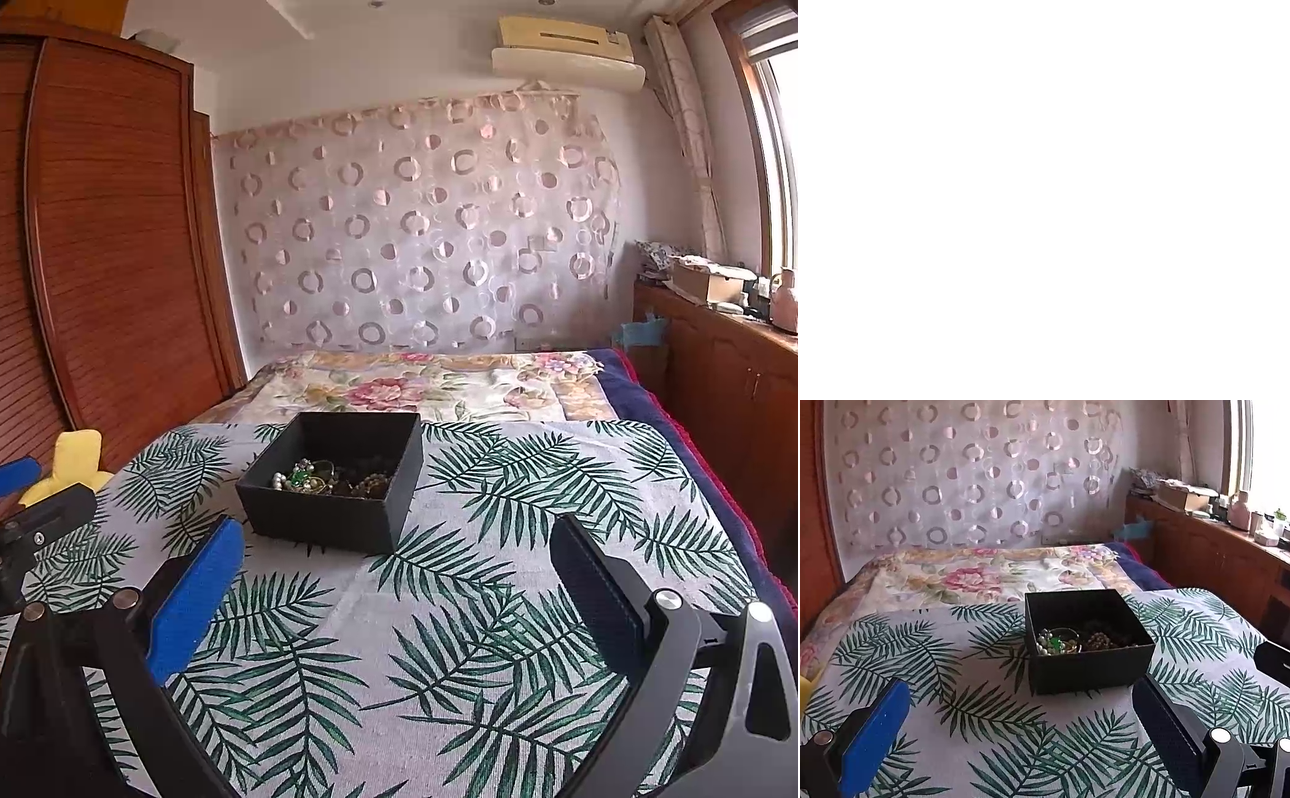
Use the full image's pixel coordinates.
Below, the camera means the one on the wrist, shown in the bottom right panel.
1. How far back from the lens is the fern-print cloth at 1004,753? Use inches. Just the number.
8.6
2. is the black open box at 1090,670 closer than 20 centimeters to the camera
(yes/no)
no
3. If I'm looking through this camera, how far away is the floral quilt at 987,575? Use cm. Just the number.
122.9
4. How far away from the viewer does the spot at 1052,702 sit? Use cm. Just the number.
27.5
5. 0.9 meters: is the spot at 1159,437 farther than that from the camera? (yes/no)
yes
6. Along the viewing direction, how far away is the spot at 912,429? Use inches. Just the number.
62.0
